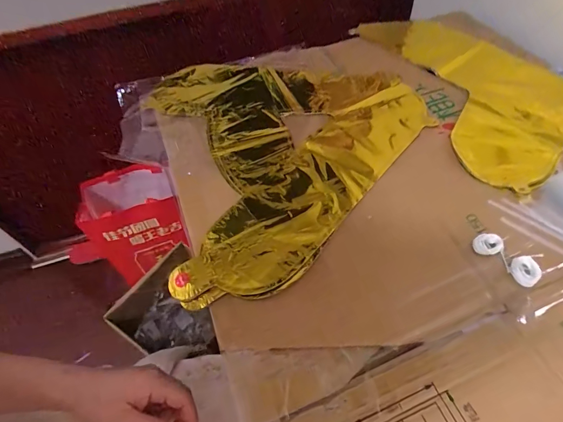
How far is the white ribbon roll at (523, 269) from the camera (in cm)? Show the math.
Endpoints: (513, 258), (535, 284)
Real size ~ 3.2 cm
Size in pixels = sqrt((535 - 513)**2 + (284 - 258)**2) = 34 px
Focal length ~ 350 px
Depth = focal length * real size / size in pixels = 350 * 3.2 / 34 = 32.9 cm
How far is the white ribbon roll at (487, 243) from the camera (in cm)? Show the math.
Endpoints: (471, 244), (503, 244)
Real size ~ 3.1 cm
Size in pixels = 503 - 471 = 32 px
Depth = focal length * real size / size in pixels = 350 * 3.1 / 32 = 33.9 cm
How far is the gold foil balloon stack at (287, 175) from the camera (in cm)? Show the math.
Endpoints: (145, 105), (426, 105)
Real size ~ 36.6 cm
Size in pixels = 426 - 145 = 281 px
Depth = focal length * real size / size in pixels = 350 * 36.6 / 281 = 45.6 cm
